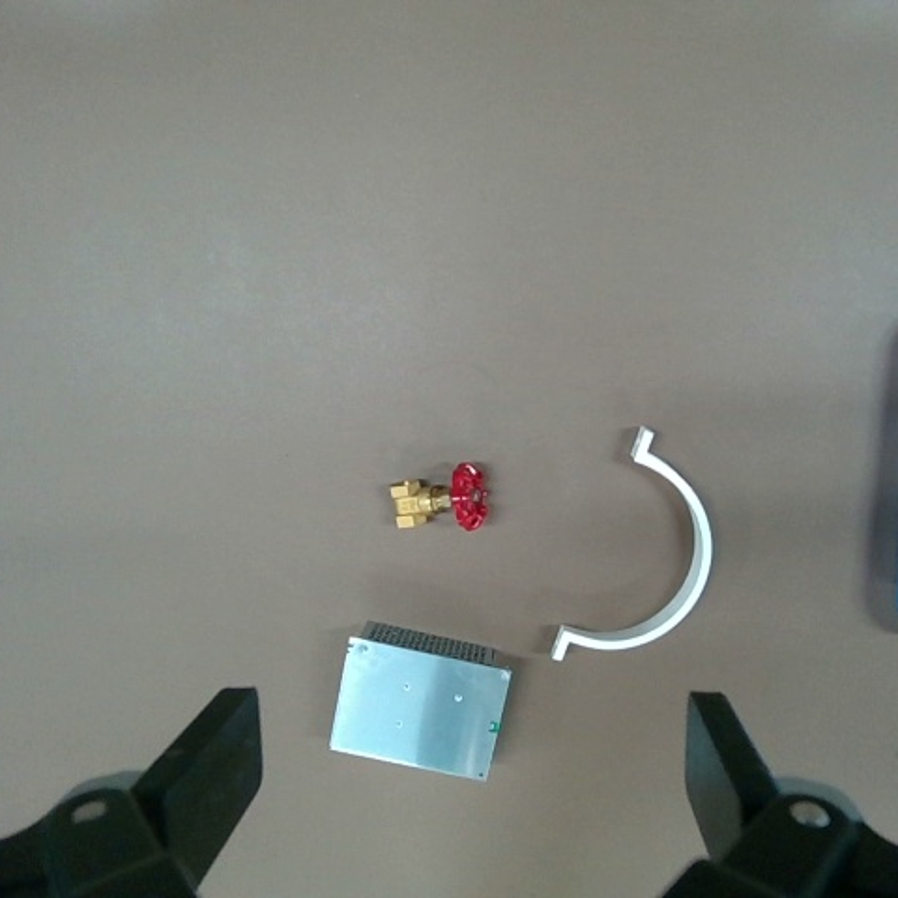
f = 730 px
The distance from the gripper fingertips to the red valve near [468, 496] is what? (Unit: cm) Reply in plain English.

From the fingertips, the distance to the red valve near [468, 496] comes to 38.2cm.

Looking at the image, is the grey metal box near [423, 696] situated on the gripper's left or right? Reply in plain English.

Horizontally, the grey metal box near [423, 696] is offset from the gripper to the left.

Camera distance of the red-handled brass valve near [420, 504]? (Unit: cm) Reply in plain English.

The z-distance from the camera to the red-handled brass valve near [420, 504] is 56.2cm.

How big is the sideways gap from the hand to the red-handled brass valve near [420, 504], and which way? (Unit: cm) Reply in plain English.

The left/right gap between the gripper fingers and the red-handled brass valve near [420, 504] measures 6.7cm left.

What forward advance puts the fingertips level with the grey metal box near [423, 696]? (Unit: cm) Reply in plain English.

Projected onto the approach axis, the distance from the fingertips to the grey metal box near [423, 696] comes to 39.3cm.

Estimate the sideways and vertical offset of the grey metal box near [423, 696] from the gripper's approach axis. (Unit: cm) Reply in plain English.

To center the grey metal box near [423, 696] on the tool axis, the gripper moves 6.5cm left and 16.2cm down.

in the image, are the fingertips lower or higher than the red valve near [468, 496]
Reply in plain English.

The fingertips are lower in the image.

